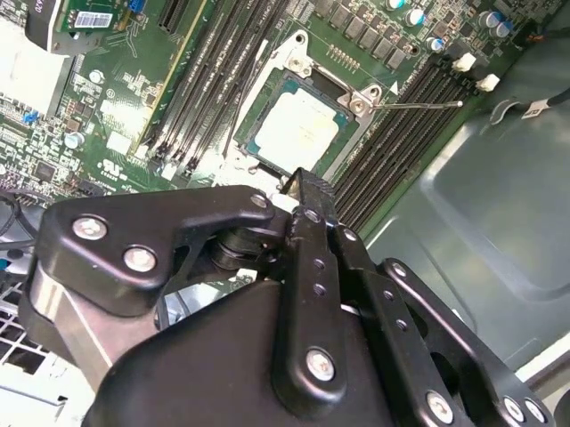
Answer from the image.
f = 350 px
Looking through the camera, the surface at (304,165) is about 237 mm away.
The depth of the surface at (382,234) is 262 mm.
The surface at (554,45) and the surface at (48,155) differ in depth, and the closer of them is the surface at (554,45).
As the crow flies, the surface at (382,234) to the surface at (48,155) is 241 mm.
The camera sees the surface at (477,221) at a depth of 189 mm.
